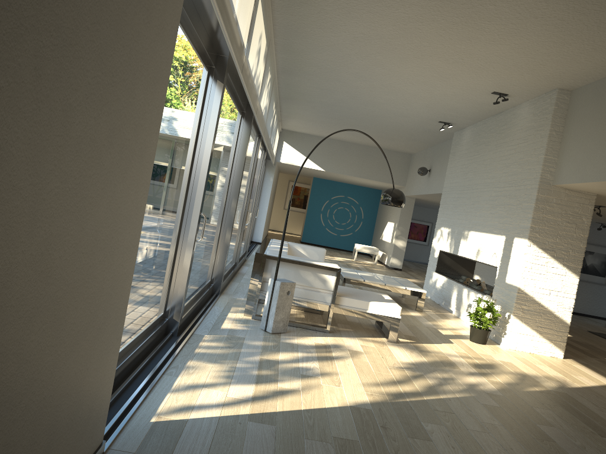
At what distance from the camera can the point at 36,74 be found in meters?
1.11

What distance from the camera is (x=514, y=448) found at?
10.2 ft

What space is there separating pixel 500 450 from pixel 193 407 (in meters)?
1.77

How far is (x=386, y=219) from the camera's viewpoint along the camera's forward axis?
1541 centimetres

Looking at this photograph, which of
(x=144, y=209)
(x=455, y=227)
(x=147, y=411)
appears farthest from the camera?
(x=455, y=227)

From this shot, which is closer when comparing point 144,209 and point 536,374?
point 144,209

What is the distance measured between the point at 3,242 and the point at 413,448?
7.96 feet

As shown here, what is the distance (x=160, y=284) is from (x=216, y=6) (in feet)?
6.62

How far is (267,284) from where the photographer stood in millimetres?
5199

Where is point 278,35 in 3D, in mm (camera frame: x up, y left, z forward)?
(2121, 282, 6026)

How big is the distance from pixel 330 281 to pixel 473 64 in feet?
9.37

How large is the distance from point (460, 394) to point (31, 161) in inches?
143

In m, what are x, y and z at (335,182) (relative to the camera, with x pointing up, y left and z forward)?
(1.24, -1.07, 17.11)

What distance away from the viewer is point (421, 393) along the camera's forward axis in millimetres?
3797

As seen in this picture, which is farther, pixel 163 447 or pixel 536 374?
pixel 536 374

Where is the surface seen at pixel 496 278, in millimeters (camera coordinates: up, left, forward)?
(-742, -2456, 6651)

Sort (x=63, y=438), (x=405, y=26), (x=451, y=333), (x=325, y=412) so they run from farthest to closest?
(x=451, y=333)
(x=405, y=26)
(x=325, y=412)
(x=63, y=438)

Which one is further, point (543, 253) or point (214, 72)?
point (543, 253)

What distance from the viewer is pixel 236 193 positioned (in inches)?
235

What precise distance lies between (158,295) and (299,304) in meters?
1.77

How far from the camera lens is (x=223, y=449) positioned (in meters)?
2.42

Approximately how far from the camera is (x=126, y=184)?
1853 millimetres

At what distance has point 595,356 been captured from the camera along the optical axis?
6691 millimetres
